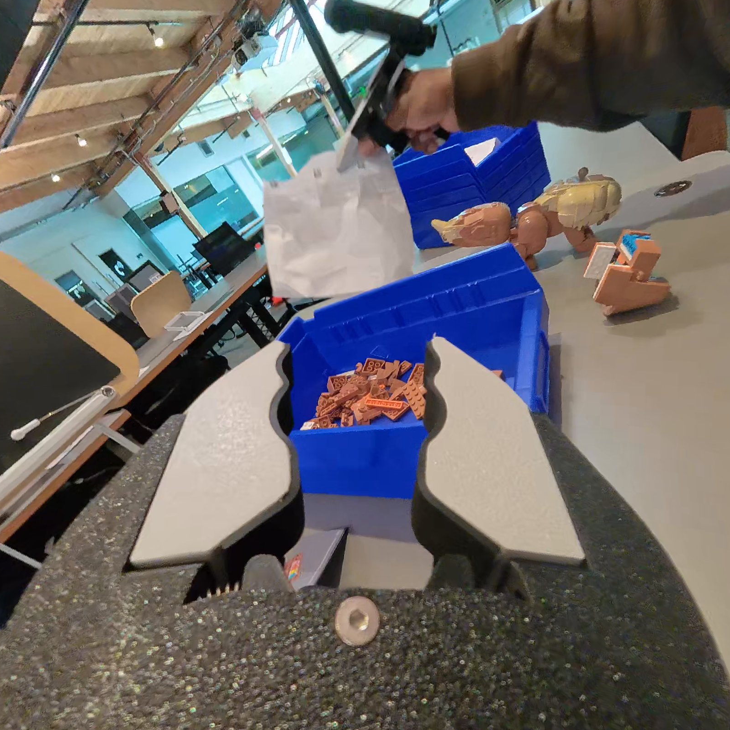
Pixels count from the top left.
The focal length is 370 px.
### What distance separates the grey table at pixel 658,406 from the camera (cm)? Roughly is fine.
26

### What distance separates the bag at pixel 335,225 from the camera (cm)? Roughly is fine.
52

### What distance separates point 478,574 from the camera (cm)? Roughly is fine.
7

### What distance separates the blue bin at pixel 483,311 from the camera (cm)? Roughly is fine.
37

